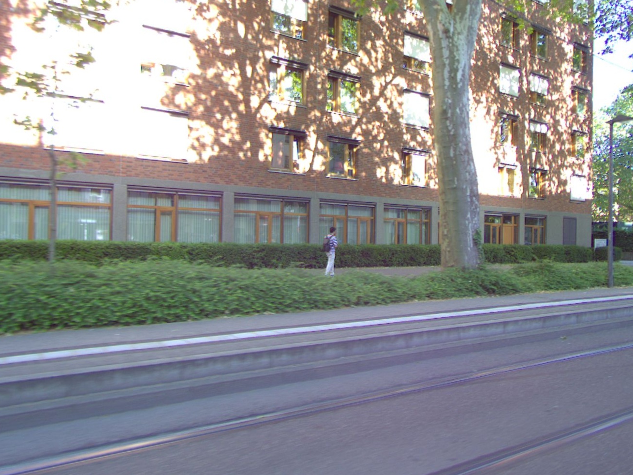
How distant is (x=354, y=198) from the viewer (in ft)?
79.1

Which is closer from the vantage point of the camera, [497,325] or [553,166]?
[497,325]

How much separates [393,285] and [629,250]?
4069 centimetres

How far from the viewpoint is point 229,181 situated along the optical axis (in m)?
20.0

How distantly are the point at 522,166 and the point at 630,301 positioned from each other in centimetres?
2452

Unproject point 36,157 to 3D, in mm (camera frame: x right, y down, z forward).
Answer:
(-9673, -2654, 15672)

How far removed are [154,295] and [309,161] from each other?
16362 mm

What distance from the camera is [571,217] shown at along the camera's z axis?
36068 mm

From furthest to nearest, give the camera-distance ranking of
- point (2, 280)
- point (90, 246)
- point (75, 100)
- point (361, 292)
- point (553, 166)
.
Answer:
point (553, 166) → point (90, 246) → point (361, 292) → point (75, 100) → point (2, 280)

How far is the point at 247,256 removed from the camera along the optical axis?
18723mm

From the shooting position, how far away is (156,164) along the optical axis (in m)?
18.2

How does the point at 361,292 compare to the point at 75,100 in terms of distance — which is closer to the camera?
the point at 75,100

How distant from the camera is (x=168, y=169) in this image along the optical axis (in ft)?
60.6

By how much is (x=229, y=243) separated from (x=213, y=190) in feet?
9.50

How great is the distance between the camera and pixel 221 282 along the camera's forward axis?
7650 mm

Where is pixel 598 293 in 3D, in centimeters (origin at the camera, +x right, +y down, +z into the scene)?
(601, 115, 1077)

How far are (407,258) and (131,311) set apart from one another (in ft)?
60.9

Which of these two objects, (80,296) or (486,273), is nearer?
(80,296)

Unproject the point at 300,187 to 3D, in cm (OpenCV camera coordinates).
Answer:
(-78, -224, 2210)

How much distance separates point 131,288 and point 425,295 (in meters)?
6.08

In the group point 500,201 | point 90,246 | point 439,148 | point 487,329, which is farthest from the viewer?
point 500,201

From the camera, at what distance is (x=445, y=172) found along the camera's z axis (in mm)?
11189

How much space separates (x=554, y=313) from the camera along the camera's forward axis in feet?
27.1
